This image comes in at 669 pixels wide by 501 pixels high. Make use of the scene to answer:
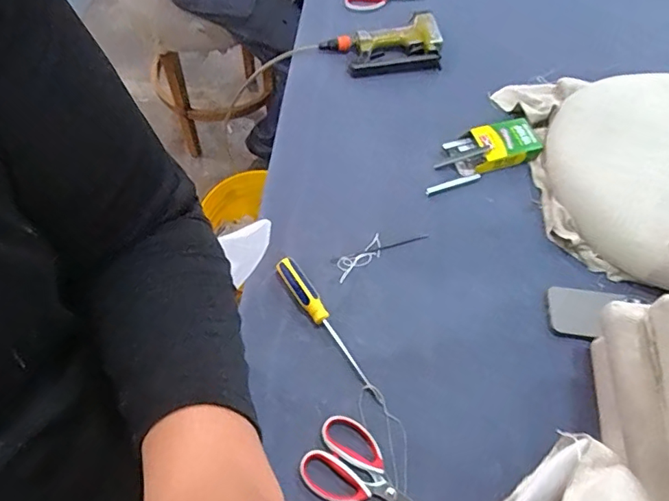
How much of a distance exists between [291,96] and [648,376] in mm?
773

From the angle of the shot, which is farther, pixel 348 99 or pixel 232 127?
pixel 232 127

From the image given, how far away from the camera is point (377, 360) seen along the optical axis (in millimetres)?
743

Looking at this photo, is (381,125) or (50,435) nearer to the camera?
(50,435)

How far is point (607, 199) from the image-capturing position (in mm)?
826

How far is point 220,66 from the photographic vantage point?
2085mm

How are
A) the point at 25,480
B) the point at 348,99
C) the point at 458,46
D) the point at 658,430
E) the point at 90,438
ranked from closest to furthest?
the point at 25,480 → the point at 90,438 → the point at 658,430 → the point at 348,99 → the point at 458,46

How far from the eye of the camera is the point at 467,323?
2.559 ft

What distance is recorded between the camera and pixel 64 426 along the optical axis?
0.31 metres

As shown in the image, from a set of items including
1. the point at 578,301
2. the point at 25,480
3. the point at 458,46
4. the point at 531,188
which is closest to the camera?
the point at 25,480

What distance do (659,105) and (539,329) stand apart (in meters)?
0.48

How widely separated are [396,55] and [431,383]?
65.9 cm

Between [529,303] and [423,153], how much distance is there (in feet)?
1.07

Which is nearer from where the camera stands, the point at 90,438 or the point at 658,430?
the point at 90,438

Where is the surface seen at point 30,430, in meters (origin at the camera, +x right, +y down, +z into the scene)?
(-0.174, 0.103, 0.292)

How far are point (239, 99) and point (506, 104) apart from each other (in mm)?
1337

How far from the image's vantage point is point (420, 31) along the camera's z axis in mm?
1057

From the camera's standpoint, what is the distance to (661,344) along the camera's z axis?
0.63 meters

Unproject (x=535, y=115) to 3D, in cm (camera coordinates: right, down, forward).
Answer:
(38.0, -25.5, 97.0)

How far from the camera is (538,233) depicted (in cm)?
86.0

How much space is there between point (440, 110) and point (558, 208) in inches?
11.42

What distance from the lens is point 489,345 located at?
2.504ft

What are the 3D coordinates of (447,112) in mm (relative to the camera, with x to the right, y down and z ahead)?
(215, -263, 980)
